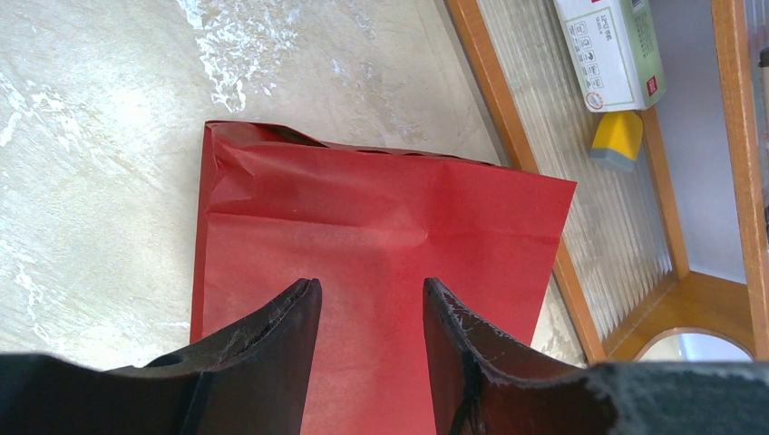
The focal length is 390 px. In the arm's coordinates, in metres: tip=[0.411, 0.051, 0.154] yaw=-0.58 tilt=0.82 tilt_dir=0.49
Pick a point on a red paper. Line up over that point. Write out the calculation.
Red paper: at (369, 219)
Spot straight below the gripper: (309, 245)
Error right in the image ≈ 0.033 m
Error up in the image ≈ 0.013 m
Image right, in the arm's axes = (cos(yaw), sin(yaw)) = (cos(-0.58), sin(-0.58)) = (0.836, -0.548)
Image up, in the arm's axes = (-sin(yaw), cos(yaw)) = (0.548, 0.836)
Move = error right * image right + error up * image up = 0.033 * (0.836, -0.548) + 0.013 * (0.548, 0.836) = (0.035, -0.007) m
New position = tip + move = (0.411, 0.051) + (0.035, -0.007) = (0.446, 0.044) m
Distance to move = sqrt(0.035^2 + (-0.007)^2) = 0.036 m
Already lined up (within 0.02 m)? 0.036 >= 0.02, so no
